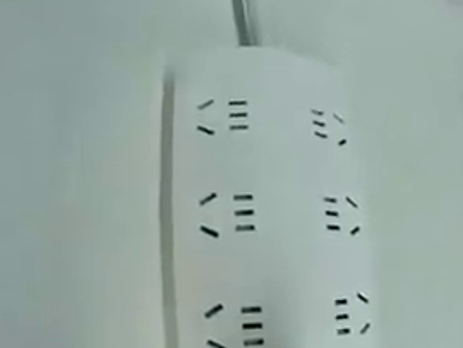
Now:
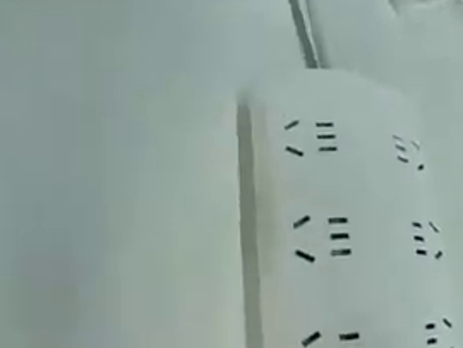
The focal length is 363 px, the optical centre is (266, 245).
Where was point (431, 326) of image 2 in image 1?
[342, 301]
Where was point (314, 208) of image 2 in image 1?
[221, 185]
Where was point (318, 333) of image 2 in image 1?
[220, 305]
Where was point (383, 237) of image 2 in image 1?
[290, 212]
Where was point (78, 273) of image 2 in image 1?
[14, 251]
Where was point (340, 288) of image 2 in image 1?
[242, 263]
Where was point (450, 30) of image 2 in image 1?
[404, 2]
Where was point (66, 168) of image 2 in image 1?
[5, 154]
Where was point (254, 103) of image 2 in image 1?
[178, 83]
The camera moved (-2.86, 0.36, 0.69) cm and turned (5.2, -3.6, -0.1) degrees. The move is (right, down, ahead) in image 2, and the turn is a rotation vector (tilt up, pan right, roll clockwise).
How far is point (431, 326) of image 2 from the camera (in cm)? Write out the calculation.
In image 1: (342, 301)
Lens distortion: too large to triangulate
Estimated depth ≈ 14.1 cm
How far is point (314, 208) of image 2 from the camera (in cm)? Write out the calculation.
In image 1: (221, 185)
Lens distortion: small
Corrected for the turn = (221, 185) rotated by (-5.2, 3.6, 0.1) degrees = (244, 219)
Parallax in x = 244 - 314 = -70 px
Pixels from centre = 244 - 266 = -22 px
Depth = (focal length · move right - pixels from centre · move ahead) / parallax = (363 · (-2.86) - (-22) · 0.69) / (-70) = (-1038.18 - (-15.18)) / (-70) = -1023 / (-70) = 14.6 cm
